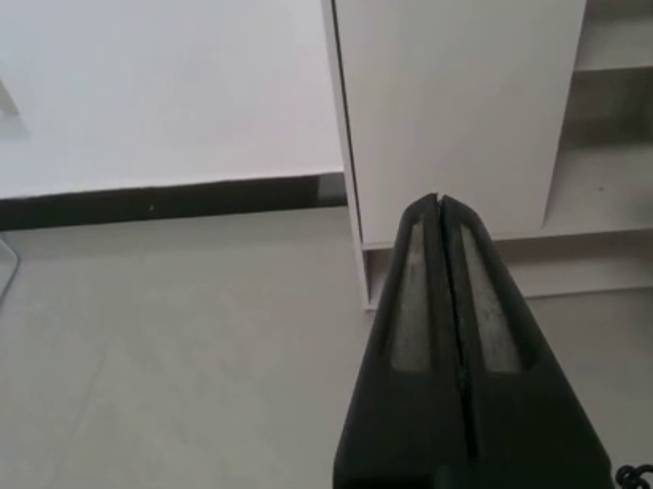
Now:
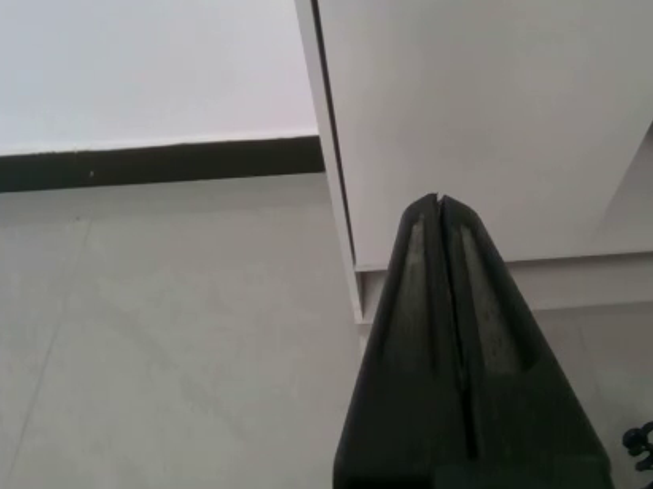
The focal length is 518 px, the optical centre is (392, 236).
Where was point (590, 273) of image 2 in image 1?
[557, 270]
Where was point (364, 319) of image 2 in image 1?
[373, 308]
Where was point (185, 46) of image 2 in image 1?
[236, 101]
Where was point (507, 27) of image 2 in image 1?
[459, 49]
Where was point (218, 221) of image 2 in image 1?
[252, 242]
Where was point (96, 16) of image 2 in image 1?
[174, 80]
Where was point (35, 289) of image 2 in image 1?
[104, 294]
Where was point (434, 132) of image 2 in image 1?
[418, 126]
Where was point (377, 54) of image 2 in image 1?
[378, 68]
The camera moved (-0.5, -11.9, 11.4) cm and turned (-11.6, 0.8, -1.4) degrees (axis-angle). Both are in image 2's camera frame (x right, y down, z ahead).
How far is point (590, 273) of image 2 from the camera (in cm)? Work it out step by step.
In image 1: (557, 270)
Lens distortion: small
Without the rotation = (557, 270) rotated by (11.6, -0.8, 1.4) degrees = (550, 169)
Disparity in y = 169 - 273 = -104 px
Pixels from centre = 169 - 236 = -67 px
Depth = (focal length * move down - pixels from centre * move ahead) / disparity = (518 * (-11.9) - (-67) * 11.4) / (-104) = (-6164.2 - (-763.8)) / (-104) = -5400.4 / (-104) = 51.9 cm
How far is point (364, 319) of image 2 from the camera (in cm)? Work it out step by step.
In image 1: (373, 308)
Lens distortion: small
Without the rotation = (373, 308) rotated by (11.6, -0.8, 1.4) degrees = (365, 202)
Disparity in y = 202 - 319 = -117 px
Pixels from centre = 202 - 236 = -34 px
Depth = (focal length * move down - pixels from centre * move ahead) / disparity = (518 * (-11.9) - (-34) * 11.4) / (-117) = (-6164.2 - (-387.6)) / (-117) = -5776.6 / (-117) = 49.4 cm
